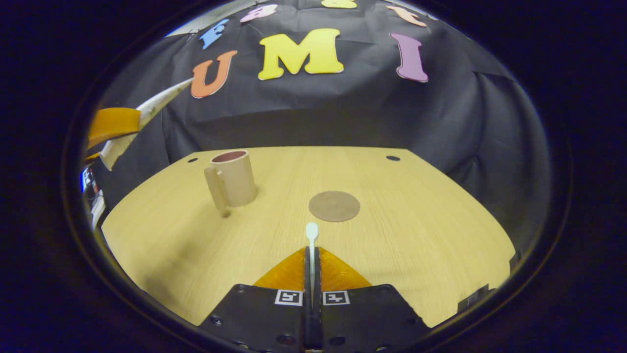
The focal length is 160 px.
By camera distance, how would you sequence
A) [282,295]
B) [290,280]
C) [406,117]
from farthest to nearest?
1. [406,117]
2. [290,280]
3. [282,295]

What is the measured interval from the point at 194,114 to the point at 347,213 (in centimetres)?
92.8

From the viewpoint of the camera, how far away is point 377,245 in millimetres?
197

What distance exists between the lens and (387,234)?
0.707 feet

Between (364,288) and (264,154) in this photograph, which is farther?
(264,154)

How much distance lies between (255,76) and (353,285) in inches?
30.87

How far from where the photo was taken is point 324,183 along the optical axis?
37.8 cm

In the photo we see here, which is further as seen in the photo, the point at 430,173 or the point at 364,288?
the point at 430,173

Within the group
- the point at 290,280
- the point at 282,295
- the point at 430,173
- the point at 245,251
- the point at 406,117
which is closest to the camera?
the point at 282,295

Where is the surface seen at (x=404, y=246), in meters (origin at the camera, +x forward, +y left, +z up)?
(0.188, -0.132, -0.112)

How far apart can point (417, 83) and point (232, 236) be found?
815 millimetres

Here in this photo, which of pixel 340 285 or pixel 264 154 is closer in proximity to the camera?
pixel 340 285

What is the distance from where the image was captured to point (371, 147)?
679mm

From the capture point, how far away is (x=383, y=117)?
55.7 centimetres

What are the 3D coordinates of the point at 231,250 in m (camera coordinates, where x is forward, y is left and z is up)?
(0.184, 0.125, -0.117)

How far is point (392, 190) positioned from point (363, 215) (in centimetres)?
13.1

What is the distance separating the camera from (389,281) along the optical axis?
137mm

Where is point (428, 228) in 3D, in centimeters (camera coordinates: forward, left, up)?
(21.4, -20.1, -9.6)

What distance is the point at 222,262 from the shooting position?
0.530ft

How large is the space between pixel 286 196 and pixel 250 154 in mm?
400

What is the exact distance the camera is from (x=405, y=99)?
1.585ft

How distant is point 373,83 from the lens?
0.468m

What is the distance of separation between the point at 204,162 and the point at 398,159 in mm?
804
